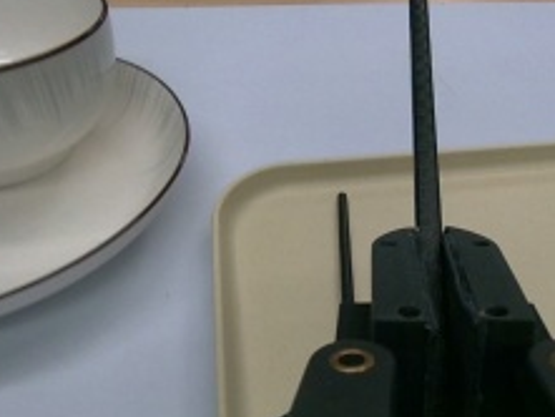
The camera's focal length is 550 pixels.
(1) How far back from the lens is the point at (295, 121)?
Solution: Looks like 30.6 cm.
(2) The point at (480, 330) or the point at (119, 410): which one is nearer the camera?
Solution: Pretty sure it's the point at (480, 330).
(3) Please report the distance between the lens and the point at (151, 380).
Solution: Roughly 19.0 cm from the viewpoint.
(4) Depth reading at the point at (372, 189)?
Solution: Close to 25.7 cm.
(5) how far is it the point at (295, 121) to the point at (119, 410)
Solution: Roughly 17.8 cm in a straight line.
